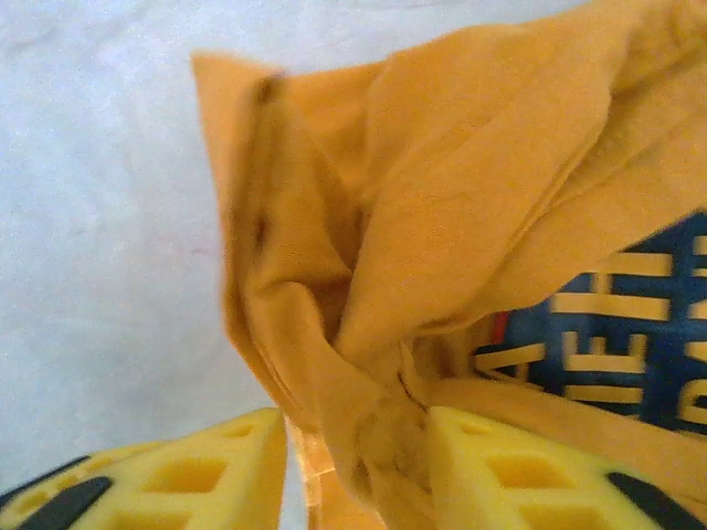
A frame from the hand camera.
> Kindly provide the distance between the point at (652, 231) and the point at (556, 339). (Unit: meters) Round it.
0.05
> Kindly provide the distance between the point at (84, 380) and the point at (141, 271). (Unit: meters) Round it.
0.08
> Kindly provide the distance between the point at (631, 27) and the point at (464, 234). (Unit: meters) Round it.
0.08
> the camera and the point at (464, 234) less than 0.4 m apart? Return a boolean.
true
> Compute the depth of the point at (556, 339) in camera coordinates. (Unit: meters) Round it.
0.16
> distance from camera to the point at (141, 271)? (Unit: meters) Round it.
0.22
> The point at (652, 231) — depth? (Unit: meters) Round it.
0.14
